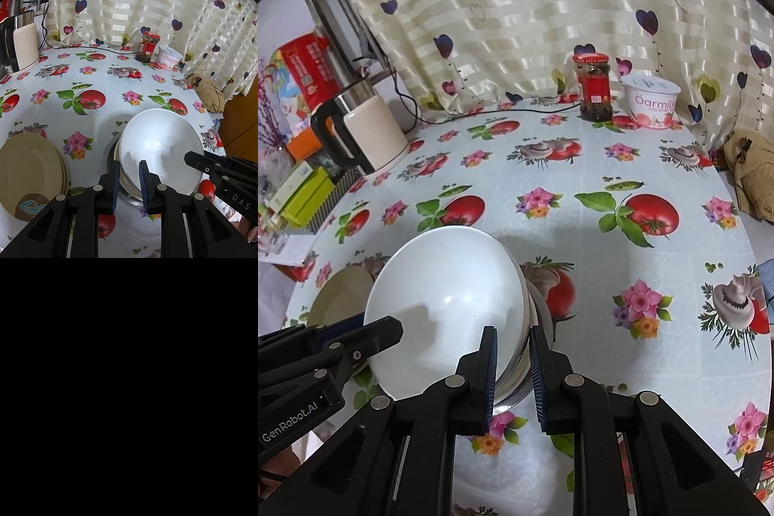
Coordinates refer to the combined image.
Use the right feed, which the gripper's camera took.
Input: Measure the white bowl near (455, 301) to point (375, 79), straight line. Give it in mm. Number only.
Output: 751
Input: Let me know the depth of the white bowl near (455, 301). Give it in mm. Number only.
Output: 173
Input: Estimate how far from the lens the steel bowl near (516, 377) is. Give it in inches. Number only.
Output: 5.1
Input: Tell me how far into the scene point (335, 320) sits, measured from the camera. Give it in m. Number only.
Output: 0.252
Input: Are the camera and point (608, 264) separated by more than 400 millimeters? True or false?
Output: False.
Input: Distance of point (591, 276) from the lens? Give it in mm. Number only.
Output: 227
